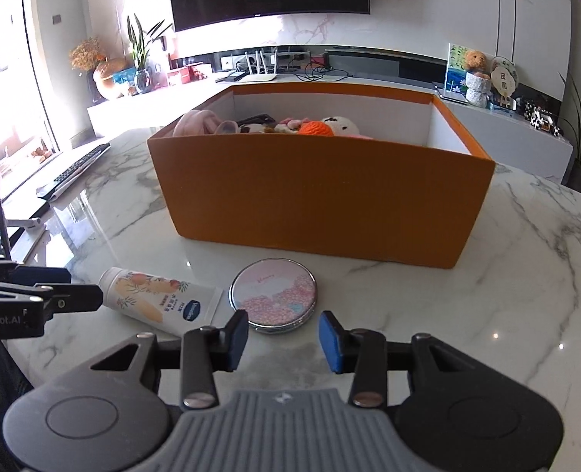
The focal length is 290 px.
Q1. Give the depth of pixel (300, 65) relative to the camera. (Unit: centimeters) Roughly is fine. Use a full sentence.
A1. Measured from the camera, pixel (300, 65) is 146 centimetres away.

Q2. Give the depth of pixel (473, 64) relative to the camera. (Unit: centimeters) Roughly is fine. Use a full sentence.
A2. Measured from the camera, pixel (473, 64) is 103 centimetres away.

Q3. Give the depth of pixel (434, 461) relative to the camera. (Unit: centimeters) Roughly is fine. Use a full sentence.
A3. Measured from the camera, pixel (434, 461) is 3 centimetres away.

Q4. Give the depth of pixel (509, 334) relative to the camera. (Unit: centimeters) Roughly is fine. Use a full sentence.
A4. Measured from the camera, pixel (509, 334) is 19 centimetres away.

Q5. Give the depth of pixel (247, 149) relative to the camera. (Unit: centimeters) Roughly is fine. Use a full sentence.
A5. Measured from the camera, pixel (247, 149) is 22 centimetres away.

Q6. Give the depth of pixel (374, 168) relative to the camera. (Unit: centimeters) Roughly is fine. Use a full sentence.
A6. Measured from the camera, pixel (374, 168) is 20 centimetres away.

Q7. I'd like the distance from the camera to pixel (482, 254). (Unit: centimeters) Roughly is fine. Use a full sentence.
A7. The distance from the camera to pixel (482, 254) is 26 centimetres.

